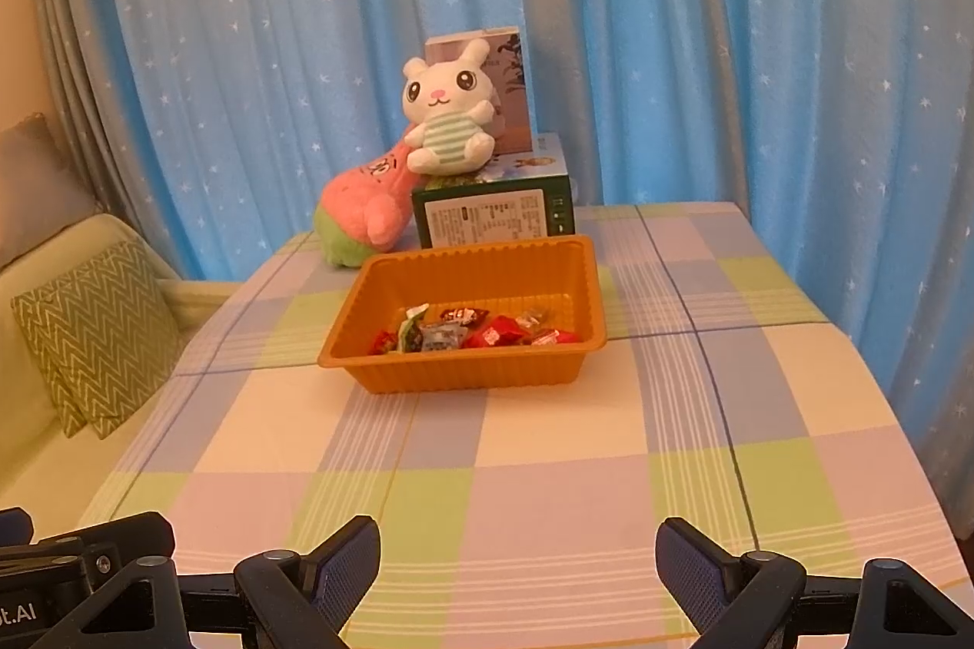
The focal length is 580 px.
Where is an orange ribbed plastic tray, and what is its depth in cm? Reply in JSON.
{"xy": [509, 279], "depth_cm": 67.8}
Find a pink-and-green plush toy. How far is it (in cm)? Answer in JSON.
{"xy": [364, 213], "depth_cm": 77.4}
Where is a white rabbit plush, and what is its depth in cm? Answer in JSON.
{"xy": [449, 105], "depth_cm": 67.3}
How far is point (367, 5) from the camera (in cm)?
90.4
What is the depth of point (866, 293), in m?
0.921
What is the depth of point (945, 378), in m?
1.013
